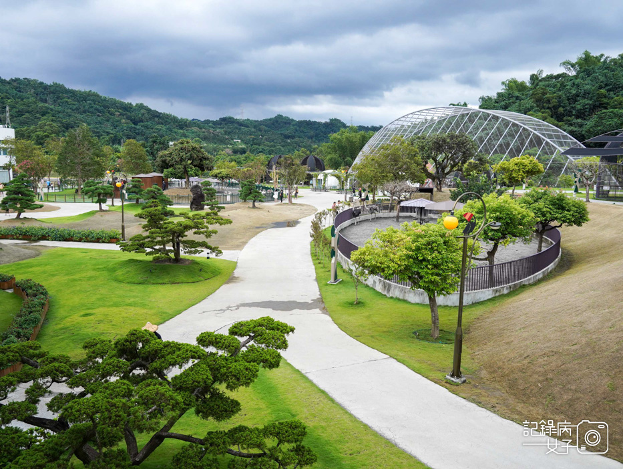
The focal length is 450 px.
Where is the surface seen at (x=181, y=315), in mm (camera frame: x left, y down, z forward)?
(4561, 2818, 15711)

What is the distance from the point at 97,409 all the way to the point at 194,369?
4.49 ft

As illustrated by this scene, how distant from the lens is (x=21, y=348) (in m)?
6.54

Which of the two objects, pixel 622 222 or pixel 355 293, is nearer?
pixel 355 293

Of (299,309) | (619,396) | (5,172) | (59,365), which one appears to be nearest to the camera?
(59,365)

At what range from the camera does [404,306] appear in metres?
17.2

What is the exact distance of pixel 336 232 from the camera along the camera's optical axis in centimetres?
2373

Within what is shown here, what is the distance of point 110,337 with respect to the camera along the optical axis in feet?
42.7

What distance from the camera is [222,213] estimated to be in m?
40.3

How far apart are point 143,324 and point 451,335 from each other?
32.5 feet

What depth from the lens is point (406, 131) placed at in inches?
2522

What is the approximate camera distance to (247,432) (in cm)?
620

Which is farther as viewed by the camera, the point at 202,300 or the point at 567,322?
the point at 202,300

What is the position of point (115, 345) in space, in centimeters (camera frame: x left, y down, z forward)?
(296, 167, 675)

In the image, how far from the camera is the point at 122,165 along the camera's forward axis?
246 feet

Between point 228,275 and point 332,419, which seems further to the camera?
point 228,275

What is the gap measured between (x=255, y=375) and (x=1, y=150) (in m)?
80.3

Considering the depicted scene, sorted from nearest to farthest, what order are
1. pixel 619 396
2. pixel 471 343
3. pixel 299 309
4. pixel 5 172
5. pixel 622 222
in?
pixel 619 396 < pixel 471 343 < pixel 299 309 < pixel 622 222 < pixel 5 172

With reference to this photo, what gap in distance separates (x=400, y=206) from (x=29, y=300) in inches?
1175

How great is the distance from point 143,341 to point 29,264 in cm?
1887

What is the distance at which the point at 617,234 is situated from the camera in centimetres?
2412

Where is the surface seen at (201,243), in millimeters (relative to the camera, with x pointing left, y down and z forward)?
(5296, 433, 21562)

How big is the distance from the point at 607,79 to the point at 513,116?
32.2 metres
